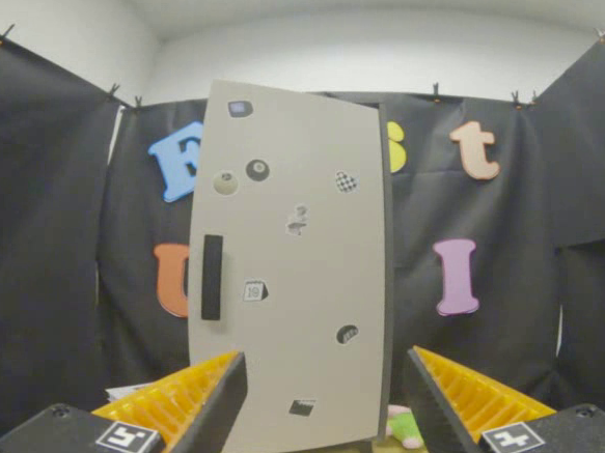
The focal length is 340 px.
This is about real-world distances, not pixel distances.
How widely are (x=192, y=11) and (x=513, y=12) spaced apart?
7.026ft

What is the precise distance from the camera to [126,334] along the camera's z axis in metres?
1.147

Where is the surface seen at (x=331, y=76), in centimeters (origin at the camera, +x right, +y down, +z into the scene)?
(13.7, -86.9, 155.3)

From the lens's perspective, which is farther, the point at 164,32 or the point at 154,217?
the point at 164,32

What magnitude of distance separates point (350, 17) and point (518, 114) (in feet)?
3.915

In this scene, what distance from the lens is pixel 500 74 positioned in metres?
1.367

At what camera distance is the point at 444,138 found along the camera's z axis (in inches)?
48.03

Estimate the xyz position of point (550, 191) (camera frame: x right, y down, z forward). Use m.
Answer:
(0.964, -0.165, 1.067)

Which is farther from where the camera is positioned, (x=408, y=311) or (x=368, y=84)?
(x=368, y=84)

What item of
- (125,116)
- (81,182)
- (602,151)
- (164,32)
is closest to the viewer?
(602,151)

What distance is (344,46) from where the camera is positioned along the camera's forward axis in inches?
62.80

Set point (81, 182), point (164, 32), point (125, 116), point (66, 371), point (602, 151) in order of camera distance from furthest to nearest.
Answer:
point (164, 32)
point (125, 116)
point (81, 182)
point (66, 371)
point (602, 151)

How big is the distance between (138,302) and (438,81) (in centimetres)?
172.5

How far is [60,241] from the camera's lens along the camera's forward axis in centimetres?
103.5

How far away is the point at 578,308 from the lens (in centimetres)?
86.8

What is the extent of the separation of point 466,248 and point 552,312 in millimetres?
468

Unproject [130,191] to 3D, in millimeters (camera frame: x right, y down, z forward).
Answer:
(-721, -170, 1288)

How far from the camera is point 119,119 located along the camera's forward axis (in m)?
1.346

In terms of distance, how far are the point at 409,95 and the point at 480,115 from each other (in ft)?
1.057

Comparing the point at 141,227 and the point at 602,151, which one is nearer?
the point at 602,151

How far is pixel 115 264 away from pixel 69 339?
40.1 centimetres

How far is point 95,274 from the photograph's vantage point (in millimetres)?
1180

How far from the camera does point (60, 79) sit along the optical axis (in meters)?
0.969
